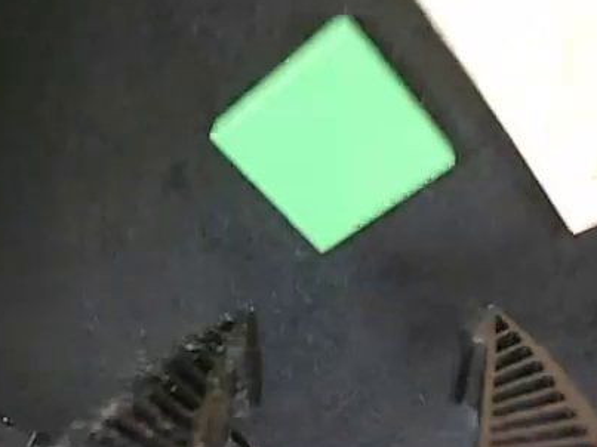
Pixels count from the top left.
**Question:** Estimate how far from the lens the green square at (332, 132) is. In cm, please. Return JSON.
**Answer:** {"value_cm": 13.3}

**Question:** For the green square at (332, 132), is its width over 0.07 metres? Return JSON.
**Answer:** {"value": false}

